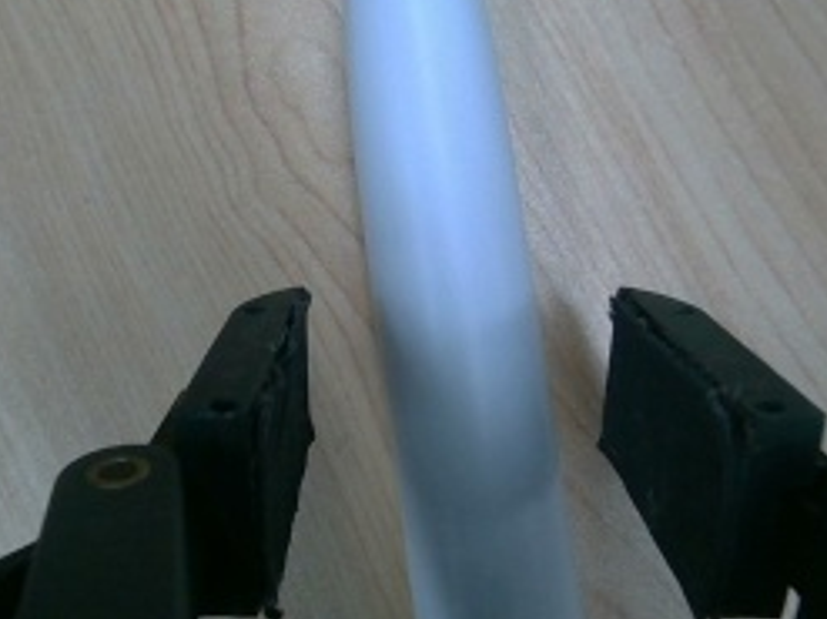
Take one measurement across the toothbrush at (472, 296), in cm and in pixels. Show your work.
Real size ≈ 2.4 cm
Opposite edges: (381, 309), (530, 288)
Size in pixels = √((530 − 381)² + (309 − 288)²) = 150 px
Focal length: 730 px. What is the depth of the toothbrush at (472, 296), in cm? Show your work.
Depth = focal length × real size / size in pixels = 730 × 2.4 / 150 = 11.7 cm
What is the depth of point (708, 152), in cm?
12.6
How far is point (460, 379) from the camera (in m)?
0.11
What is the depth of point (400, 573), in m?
0.12
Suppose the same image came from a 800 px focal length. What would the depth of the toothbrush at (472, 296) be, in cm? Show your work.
Depth = focal length × real size / size in pixels = 800 × 2.4 / 150 = 12.8 cm
